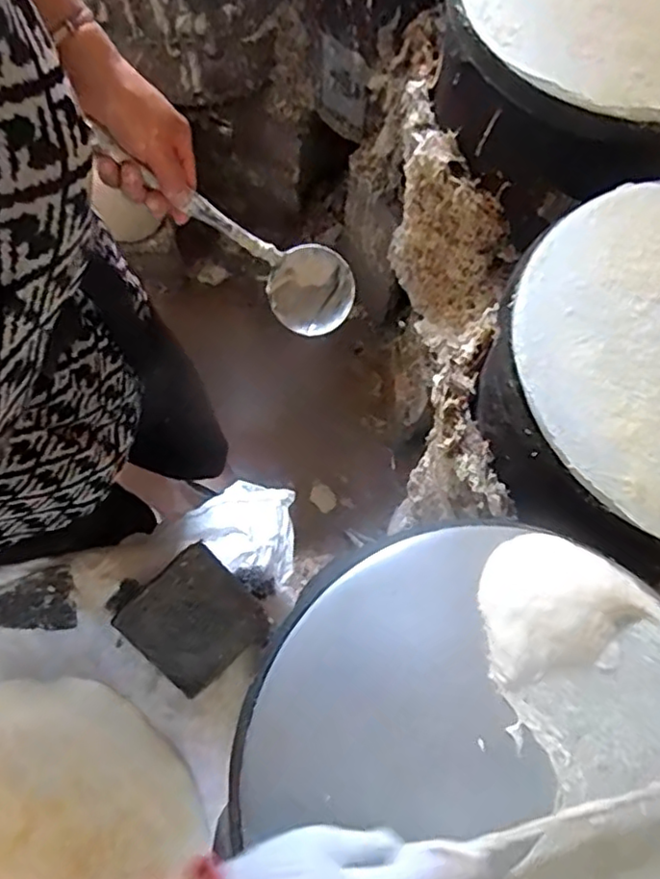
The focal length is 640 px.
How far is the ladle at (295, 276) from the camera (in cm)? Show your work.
Edge pixels: (94, 123), (321, 336)
True span: about 30.9 cm
Apparent span = sqrt((321 - 94)^2 + (336 - 123)^2) = 311 px
Distance = focal length * true span / apparent span = 640 * 30.9 / 311 = 63.6 cm
